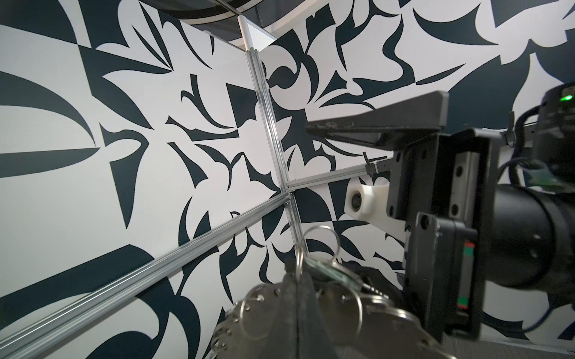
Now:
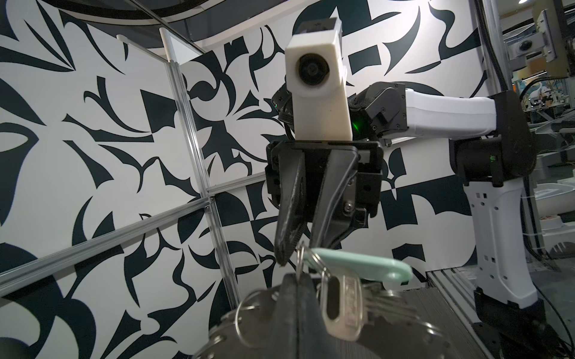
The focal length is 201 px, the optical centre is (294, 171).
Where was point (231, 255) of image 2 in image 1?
[310, 253]
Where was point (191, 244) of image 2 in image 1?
[273, 241]
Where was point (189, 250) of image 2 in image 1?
[272, 247]
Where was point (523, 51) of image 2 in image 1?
out of view
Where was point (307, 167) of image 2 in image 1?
moved
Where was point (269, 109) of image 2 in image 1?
[360, 92]
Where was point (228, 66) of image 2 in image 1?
[310, 45]
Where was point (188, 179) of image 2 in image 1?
[269, 174]
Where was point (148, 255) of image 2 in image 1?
[238, 253]
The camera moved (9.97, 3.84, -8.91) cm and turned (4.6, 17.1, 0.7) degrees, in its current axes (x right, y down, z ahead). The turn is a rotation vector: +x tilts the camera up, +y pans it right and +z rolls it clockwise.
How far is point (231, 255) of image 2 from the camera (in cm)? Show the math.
Match in image 1: (310, 253)
Lens distortion: small
With the camera's turn undone = (310, 253) rotated by (-4.6, -17.1, -0.7) degrees = (250, 275)
Shift in y = 275 − 255 = 20 px
Pixels from centre = 275 − 171 = 104 px
Depth = (focal length × move down − pixels from centre × move ahead) / shift = (201 × 3.84 − 104 × (-8.91)) / 20 = (771.84 − (-926.64)) / 20 = 1698.48 / 20 = 84.9 cm
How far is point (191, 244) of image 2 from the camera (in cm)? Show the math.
Match in image 1: (273, 241)
Lens distortion: small
With the camera's turn undone = (273, 241) rotated by (-4.6, -17.1, -0.7) degrees = (208, 267)
Shift in y = 267 − 244 = 23 px
Pixels from centre = 267 − 171 = 96 px
Depth = (focal length × move down − pixels from centre × move ahead) / shift = (201 × 3.84 − 96 × (-8.91)) / 23 = (771.84 − (-855.36)) / 23 = 1627.2 / 23 = 70.7 cm
